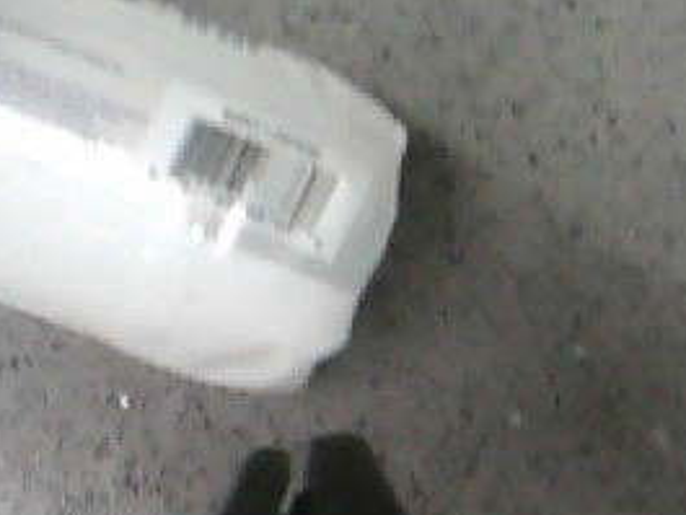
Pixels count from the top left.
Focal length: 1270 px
Input: Using depth, how far is the point at column 658, row 428 from the point at column 529, row 177, in inches? A rough figure will do.
Output: 3
Input: Is the distance from the camera to the point at column 412, row 498 smaller than the distance from the camera to the point at column 278, row 495?
Output: No
Input: Say the depth of the point at column 135, row 368. Answer in inches. A rough figure will do.
Output: 12
Input: Depth to the point at column 658, row 428, please. Answer in inches. A rough figure will do.
Output: 13
Input: Guess how far the point at column 557, row 283 is from the lens. Answer in inches. A rough figure will do.
Output: 13
Input: Estimate the distance between the camera and the point at column 449, row 288. Answer in inches. A rough figure will do.
Output: 13
Input: Please determine how far apart the point at column 278, row 495 and the point at column 557, row 283 are. Answer in inches. A rough figure will do.
Output: 9
